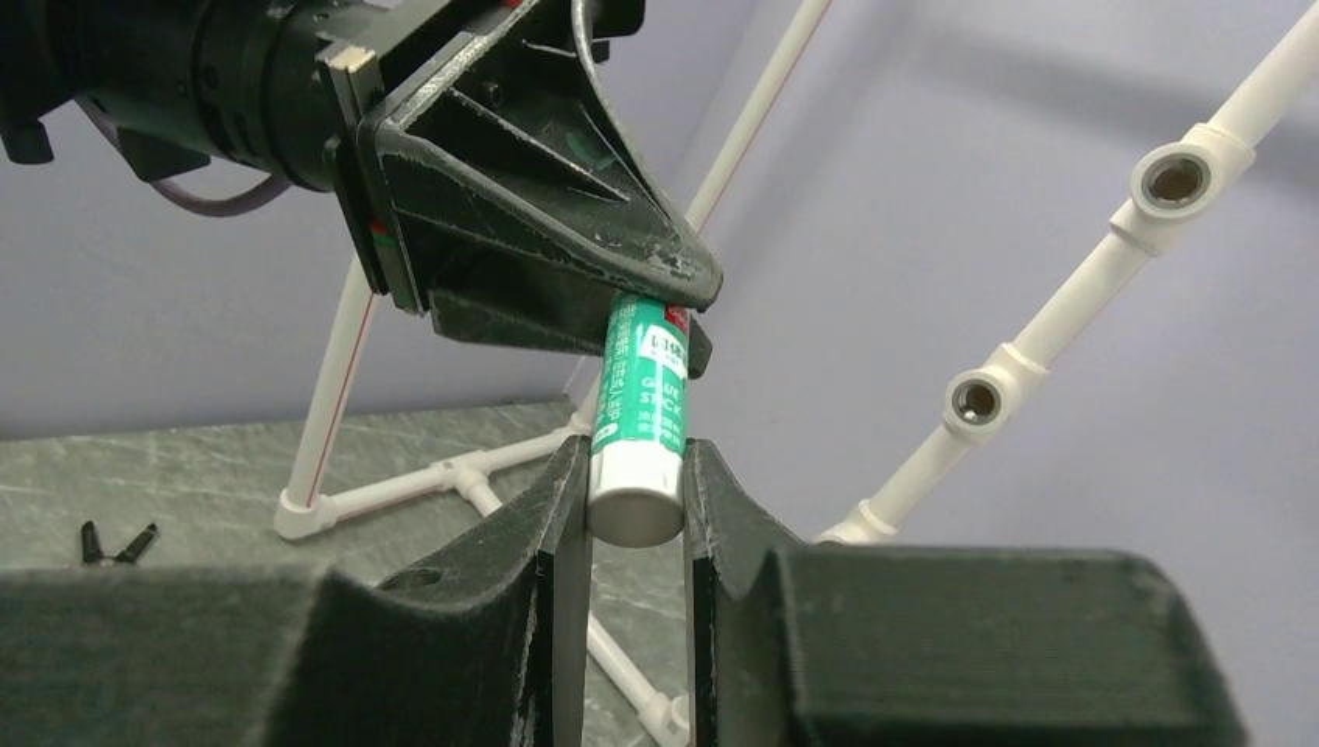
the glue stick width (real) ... 0.7 inches.
